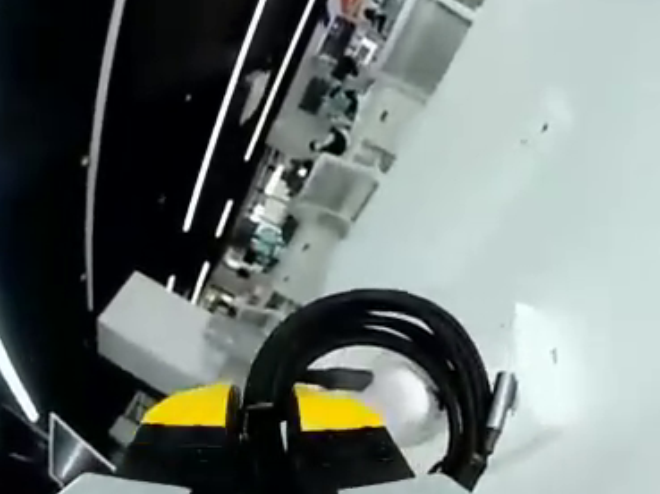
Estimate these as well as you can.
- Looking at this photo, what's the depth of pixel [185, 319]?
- 474.3 cm
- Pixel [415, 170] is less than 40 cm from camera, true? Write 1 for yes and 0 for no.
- 0
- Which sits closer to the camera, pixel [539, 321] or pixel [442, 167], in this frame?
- pixel [539, 321]
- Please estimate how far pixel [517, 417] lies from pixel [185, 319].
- 506.3 cm
